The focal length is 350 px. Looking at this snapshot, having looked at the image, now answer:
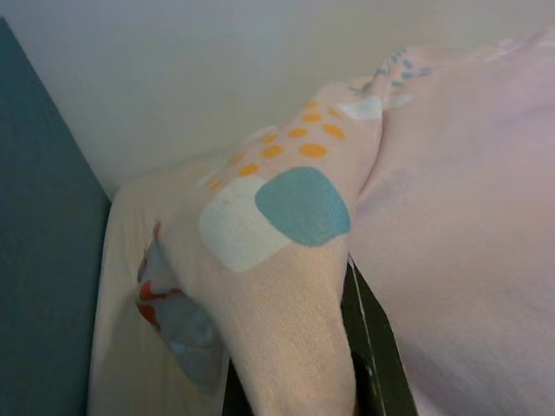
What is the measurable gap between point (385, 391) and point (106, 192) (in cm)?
94.8

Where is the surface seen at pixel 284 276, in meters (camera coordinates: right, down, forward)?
(0.001, 0.012, 0.063)

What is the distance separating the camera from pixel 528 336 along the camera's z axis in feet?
0.250

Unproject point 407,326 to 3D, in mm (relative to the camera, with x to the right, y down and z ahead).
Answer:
(30, 29, 84)

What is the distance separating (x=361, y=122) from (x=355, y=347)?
0.227 ft

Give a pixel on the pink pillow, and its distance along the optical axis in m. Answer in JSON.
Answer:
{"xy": [295, 209], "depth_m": 0.073}

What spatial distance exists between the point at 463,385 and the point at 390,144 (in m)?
0.076

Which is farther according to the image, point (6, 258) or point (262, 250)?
point (6, 258)

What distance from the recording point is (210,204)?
0.252 ft

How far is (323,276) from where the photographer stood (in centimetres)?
6.5

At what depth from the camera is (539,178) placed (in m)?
0.117

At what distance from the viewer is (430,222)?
0.107 meters

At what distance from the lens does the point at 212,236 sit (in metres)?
0.071

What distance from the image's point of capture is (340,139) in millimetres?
104

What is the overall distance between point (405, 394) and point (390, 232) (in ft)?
0.173

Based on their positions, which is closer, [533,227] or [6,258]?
[533,227]

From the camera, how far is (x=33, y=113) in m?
0.601
